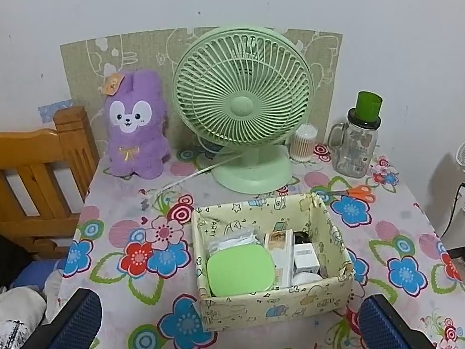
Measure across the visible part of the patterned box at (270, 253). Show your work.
True span ≈ 17.8 cm
Opposite edges: (262, 198), (281, 321)
Span in the image = √((281 - 262)² + (321 - 198)²) = 124 px
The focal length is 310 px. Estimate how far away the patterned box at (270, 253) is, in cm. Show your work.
Distance = focal length · true span / span in the image = 310 · 17.8 / 124 = 44.5 cm
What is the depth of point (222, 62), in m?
0.391
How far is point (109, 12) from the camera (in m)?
0.491
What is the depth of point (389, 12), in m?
0.520
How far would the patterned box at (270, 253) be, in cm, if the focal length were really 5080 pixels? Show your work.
Distance = focal length · true span / span in the image = 5080 · 17.8 / 124 = 729.2 cm
